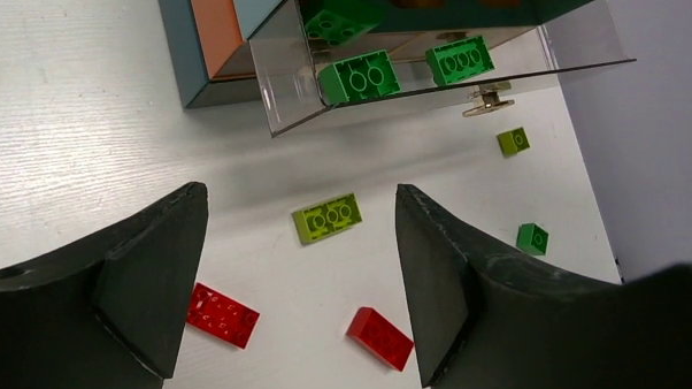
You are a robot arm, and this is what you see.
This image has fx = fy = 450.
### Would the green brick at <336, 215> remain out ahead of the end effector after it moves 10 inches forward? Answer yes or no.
No

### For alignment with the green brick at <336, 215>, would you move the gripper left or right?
Right

